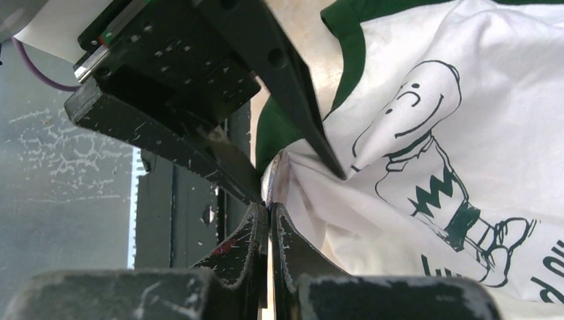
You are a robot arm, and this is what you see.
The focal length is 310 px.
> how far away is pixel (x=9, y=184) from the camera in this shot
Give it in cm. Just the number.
47.9
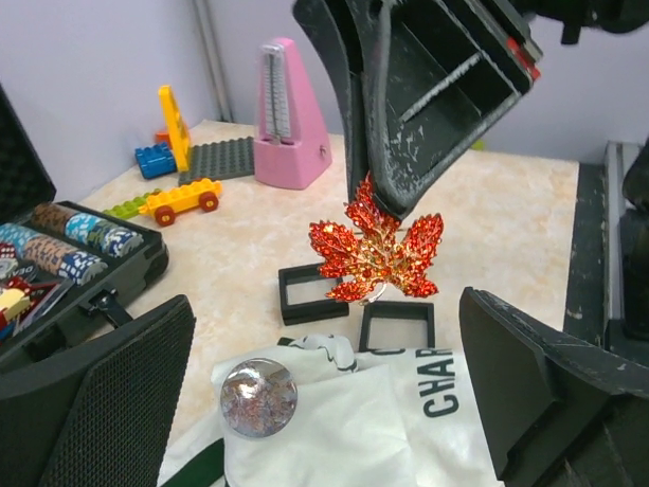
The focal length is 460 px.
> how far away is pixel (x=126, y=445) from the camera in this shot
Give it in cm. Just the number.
9.9
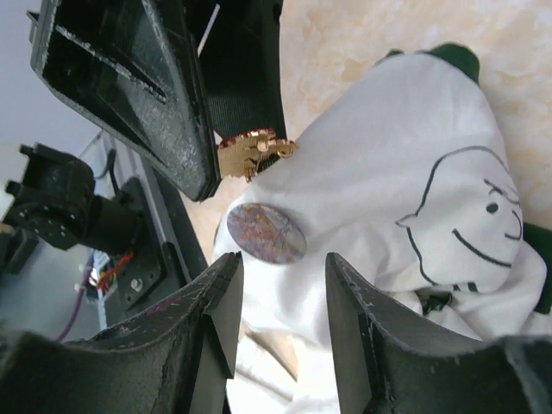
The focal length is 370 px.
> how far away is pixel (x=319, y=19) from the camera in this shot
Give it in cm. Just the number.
44.4
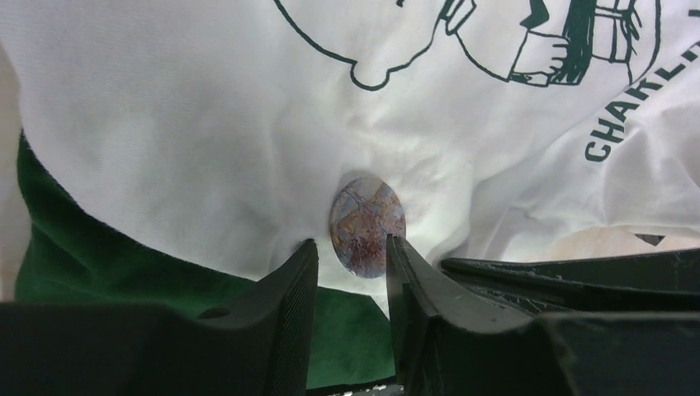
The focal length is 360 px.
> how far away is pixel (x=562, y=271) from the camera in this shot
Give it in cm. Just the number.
16.9
